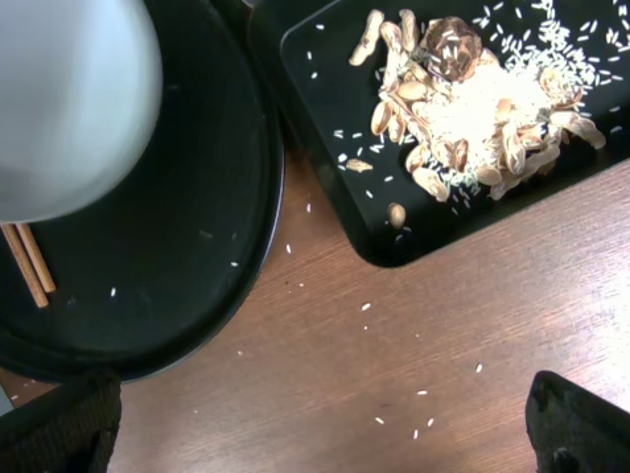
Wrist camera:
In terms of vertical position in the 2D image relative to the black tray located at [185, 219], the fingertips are further down.
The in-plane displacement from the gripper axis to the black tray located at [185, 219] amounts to 11 centimeters to the left and 6 centimeters down.
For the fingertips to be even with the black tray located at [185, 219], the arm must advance 23 centimeters.
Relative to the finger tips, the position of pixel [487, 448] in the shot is lower.
